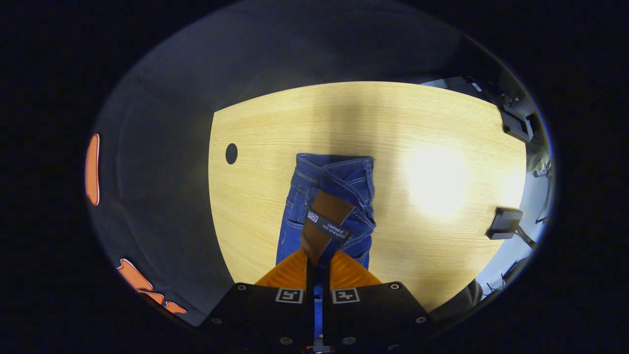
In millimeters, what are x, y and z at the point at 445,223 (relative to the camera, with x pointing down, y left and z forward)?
(72, -193, 165)

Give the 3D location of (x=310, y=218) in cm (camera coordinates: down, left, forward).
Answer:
(3.6, 0.4, 13.0)

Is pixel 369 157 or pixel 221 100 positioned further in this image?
pixel 221 100

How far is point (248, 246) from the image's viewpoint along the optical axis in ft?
1.198

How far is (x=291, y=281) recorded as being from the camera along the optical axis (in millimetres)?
79

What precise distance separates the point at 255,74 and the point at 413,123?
0.516m

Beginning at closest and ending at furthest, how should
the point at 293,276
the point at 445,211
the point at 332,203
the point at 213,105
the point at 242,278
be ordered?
the point at 293,276, the point at 332,203, the point at 445,211, the point at 213,105, the point at 242,278

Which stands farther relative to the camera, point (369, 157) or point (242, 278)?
point (242, 278)

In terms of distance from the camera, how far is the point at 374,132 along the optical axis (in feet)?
0.683

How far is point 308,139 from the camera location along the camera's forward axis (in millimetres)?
256

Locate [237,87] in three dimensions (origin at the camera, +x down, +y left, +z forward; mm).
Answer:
(-355, 262, 386)

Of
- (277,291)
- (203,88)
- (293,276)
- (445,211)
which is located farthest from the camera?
(203,88)

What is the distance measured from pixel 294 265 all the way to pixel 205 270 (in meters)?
0.546

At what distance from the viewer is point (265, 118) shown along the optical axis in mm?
296

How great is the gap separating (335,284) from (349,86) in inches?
11.46

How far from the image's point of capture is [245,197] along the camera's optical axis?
0.342 meters

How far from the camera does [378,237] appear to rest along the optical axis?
0.215 meters

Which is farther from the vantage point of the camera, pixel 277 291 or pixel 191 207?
pixel 191 207

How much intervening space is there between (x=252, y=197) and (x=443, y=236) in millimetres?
379

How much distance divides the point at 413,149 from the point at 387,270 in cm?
22.7

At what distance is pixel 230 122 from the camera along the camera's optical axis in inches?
13.90

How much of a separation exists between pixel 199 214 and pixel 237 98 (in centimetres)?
45.3

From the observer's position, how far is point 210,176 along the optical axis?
16.62 inches
